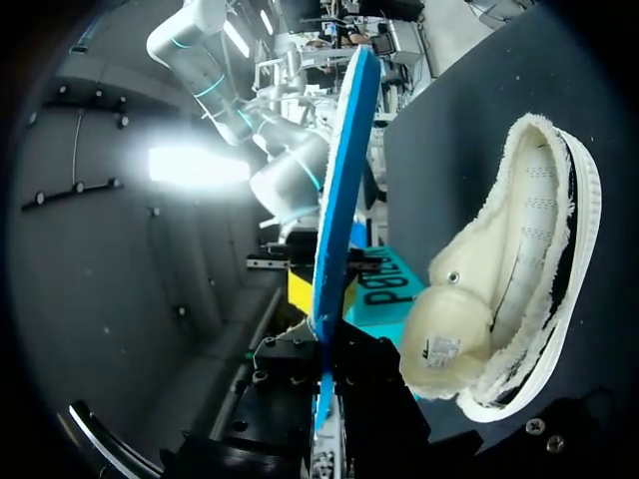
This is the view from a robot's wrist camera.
I want to know how far the insole at column 344, row 180 is from the camera. (in m)
Answer: About 0.06m from the camera.
How far does pixel column 236, row 150 lie from the point of view of this shot, in m?
Answer: It's 3.64m away.
Find the distance between pixel column 418, row 314 and the camera. (in m)
Answer: It's about 0.14m away.
